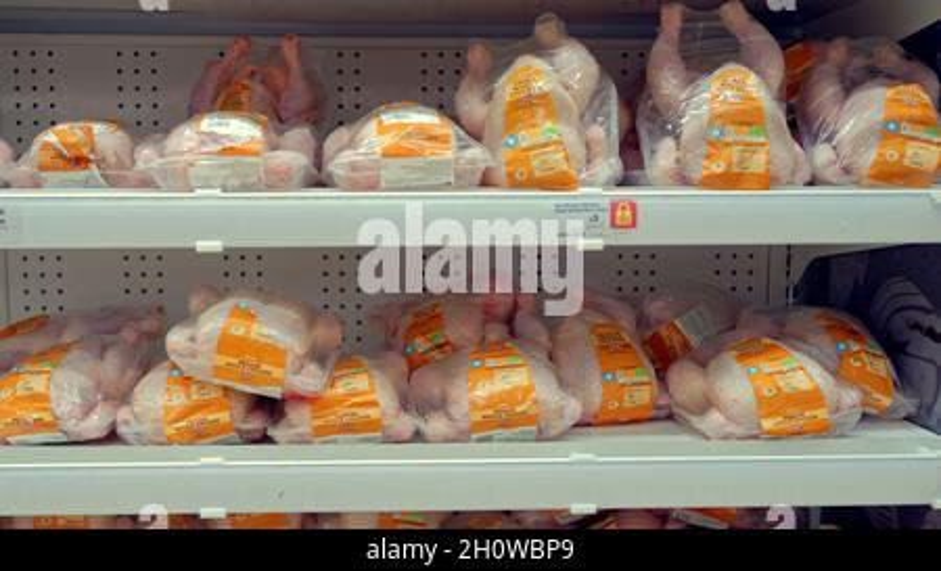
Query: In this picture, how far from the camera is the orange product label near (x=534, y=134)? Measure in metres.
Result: I'd estimate 1.296 metres.
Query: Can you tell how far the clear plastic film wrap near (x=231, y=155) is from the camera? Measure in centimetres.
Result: 126.1 centimetres, roughly.
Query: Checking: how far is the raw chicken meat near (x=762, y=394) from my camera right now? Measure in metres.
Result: I'd say 1.331 metres.
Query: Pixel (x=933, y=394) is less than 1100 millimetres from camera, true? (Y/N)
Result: N
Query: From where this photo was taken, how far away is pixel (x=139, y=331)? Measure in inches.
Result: Pixel (x=139, y=331) sits about 58.0 inches away.
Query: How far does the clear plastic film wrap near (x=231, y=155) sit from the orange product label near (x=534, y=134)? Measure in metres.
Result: Just about 0.357 metres.
